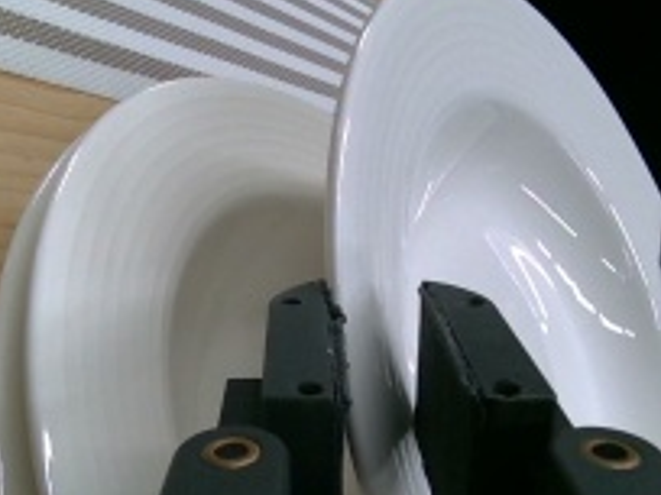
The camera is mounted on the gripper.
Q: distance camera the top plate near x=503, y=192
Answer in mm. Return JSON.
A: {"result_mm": 212}
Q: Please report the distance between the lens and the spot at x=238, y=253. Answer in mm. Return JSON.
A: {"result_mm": 173}
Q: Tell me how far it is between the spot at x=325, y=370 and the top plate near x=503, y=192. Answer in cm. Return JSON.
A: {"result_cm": 14.3}
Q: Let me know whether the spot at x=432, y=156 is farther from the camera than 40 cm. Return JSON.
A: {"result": false}
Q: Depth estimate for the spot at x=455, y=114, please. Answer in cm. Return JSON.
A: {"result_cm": 18.8}
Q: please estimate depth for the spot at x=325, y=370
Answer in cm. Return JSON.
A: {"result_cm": 8.2}
